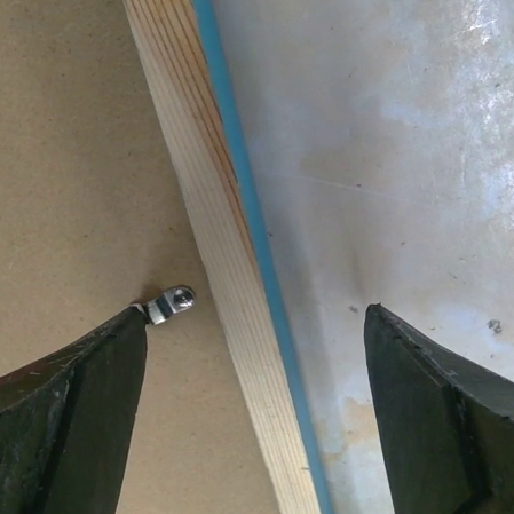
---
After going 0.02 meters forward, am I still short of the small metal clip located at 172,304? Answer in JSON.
{"result": false}
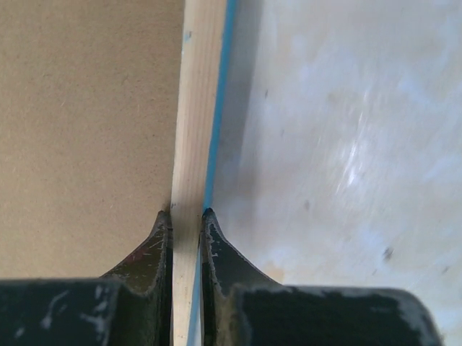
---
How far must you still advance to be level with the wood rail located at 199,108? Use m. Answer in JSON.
{"result_m": 0.026}
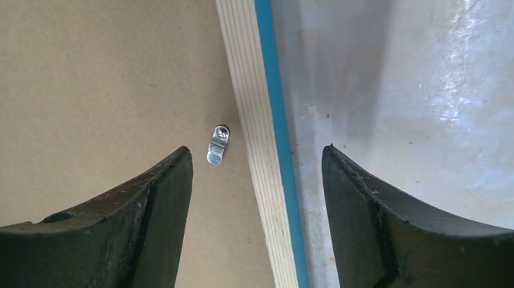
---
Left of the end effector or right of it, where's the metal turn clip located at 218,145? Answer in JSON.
{"result": "left"}
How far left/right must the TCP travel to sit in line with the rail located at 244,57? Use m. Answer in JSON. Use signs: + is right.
{"right_m": -0.005}
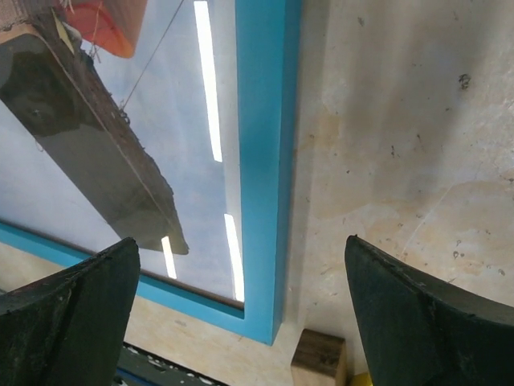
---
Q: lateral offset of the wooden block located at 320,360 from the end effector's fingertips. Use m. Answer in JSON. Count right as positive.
{"right_m": 0.048}
